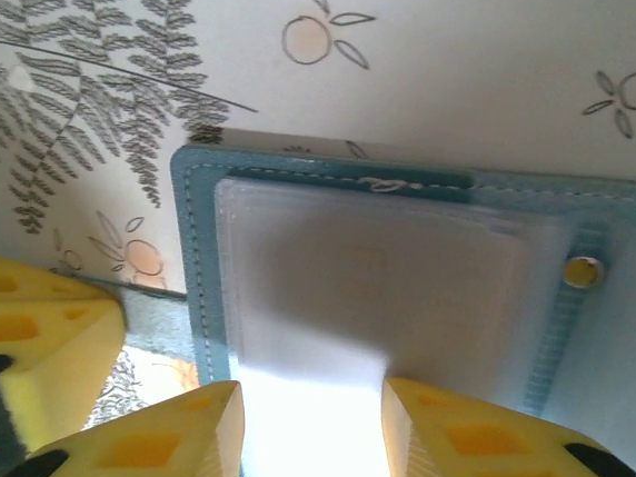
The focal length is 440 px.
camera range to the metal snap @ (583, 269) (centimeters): 7.6
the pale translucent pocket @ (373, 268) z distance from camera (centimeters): 8.6
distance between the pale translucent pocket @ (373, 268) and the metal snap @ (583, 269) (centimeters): 3.7
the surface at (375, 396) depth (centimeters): 9.9
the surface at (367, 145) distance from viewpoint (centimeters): 8.0
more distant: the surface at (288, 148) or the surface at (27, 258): surface at (27, 258)
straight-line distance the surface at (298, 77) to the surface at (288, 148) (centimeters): 1.3
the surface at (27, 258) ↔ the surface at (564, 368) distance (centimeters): 13.8
